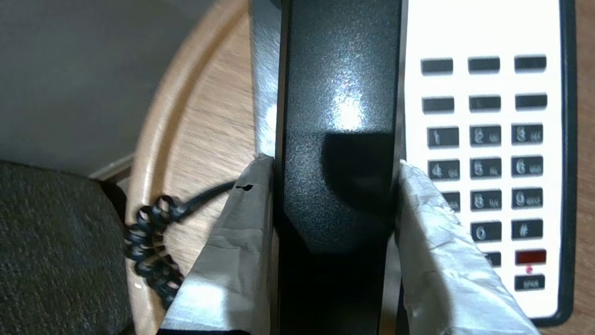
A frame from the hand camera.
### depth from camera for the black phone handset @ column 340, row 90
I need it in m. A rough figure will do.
0.09 m

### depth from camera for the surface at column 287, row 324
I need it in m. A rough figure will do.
0.10 m

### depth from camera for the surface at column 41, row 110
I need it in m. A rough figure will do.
0.40 m

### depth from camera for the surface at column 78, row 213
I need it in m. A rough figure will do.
0.56 m

